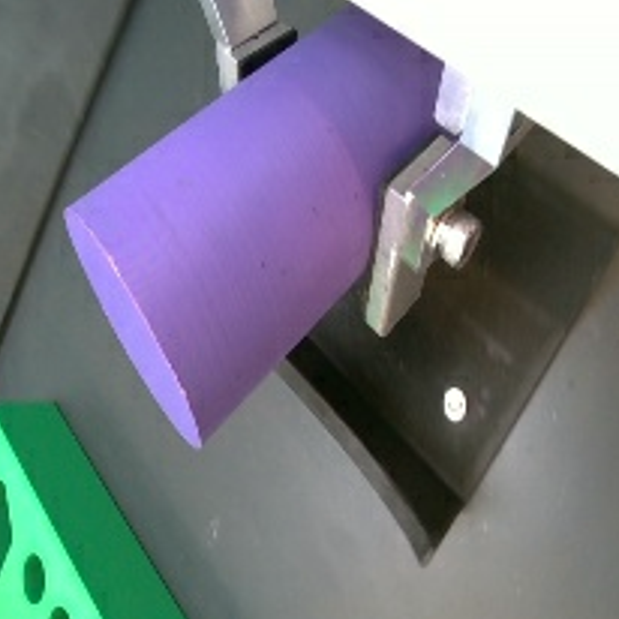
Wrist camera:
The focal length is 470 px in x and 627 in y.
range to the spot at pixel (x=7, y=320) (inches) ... 15
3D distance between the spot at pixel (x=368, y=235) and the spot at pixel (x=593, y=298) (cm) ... 13
